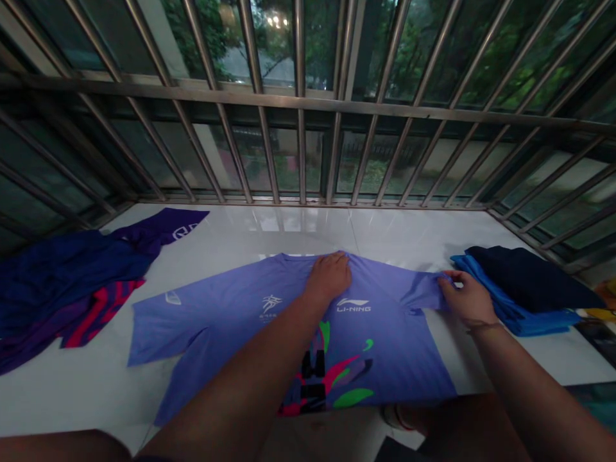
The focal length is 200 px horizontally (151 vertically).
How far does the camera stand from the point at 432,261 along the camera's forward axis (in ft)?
3.292

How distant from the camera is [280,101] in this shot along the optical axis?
1.542ft

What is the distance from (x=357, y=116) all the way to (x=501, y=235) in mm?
758

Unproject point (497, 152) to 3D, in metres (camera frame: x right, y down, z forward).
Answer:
(0.723, -0.396, 0.655)

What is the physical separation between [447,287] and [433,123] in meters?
0.620

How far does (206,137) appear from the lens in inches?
80.71

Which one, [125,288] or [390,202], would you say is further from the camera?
[390,202]

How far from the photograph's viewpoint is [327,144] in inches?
24.97

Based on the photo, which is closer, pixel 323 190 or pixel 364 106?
pixel 364 106

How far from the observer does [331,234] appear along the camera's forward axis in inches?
36.90

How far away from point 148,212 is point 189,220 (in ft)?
0.505

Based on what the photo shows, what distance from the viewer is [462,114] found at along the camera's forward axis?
1.562 ft

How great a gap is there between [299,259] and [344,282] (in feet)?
0.510

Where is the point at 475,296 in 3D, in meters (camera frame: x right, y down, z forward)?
(0.329, 0.171, 0.359)

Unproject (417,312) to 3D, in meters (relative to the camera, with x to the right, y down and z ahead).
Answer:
(0.250, 0.245, 0.433)

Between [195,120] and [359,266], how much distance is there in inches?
30.24

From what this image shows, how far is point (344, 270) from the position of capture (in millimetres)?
495

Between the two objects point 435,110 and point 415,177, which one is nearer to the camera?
point 435,110

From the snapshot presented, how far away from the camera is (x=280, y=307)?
473 millimetres

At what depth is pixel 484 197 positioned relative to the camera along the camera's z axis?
0.773m

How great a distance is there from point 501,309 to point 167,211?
1.039 meters
